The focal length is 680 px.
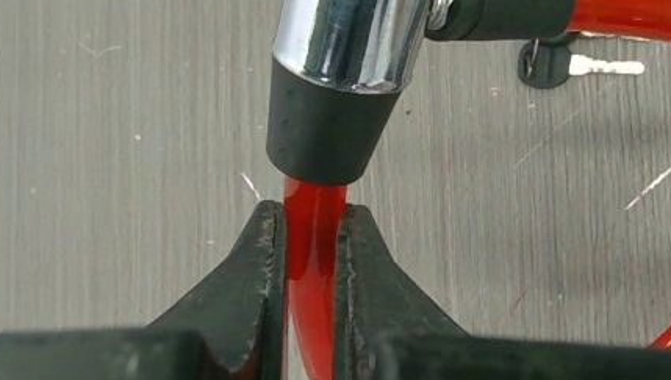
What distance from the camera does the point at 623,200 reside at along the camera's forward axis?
35.3 cm

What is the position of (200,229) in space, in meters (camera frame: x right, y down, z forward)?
(-0.100, 0.029, 0.505)

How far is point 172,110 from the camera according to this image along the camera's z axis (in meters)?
0.521

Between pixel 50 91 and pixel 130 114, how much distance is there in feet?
0.359

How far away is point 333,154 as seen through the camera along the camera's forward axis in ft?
0.388

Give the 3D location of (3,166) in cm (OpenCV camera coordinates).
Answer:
(-31.9, -2.3, 63.8)

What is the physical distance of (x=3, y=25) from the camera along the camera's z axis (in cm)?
64.0

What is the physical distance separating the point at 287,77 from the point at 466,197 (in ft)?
0.979

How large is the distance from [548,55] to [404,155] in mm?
105

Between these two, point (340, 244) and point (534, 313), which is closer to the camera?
point (340, 244)

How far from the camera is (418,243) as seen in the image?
41.4 centimetres

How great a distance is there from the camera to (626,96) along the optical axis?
1.152 ft

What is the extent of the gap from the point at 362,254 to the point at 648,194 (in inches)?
11.09

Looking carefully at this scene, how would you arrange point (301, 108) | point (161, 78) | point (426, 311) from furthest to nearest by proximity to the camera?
point (161, 78)
point (301, 108)
point (426, 311)

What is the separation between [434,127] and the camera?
40.7cm

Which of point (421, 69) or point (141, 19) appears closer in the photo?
point (421, 69)

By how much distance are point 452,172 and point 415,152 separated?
27 millimetres

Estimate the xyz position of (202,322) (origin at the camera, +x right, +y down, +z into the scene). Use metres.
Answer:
(-0.016, 0.016, 0.084)

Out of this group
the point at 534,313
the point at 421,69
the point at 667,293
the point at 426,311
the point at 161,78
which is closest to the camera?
the point at 426,311

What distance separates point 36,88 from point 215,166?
0.233 meters

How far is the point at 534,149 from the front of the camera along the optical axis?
0.376 m

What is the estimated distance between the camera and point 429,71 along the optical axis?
408 millimetres

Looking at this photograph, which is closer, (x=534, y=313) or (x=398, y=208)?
(x=534, y=313)
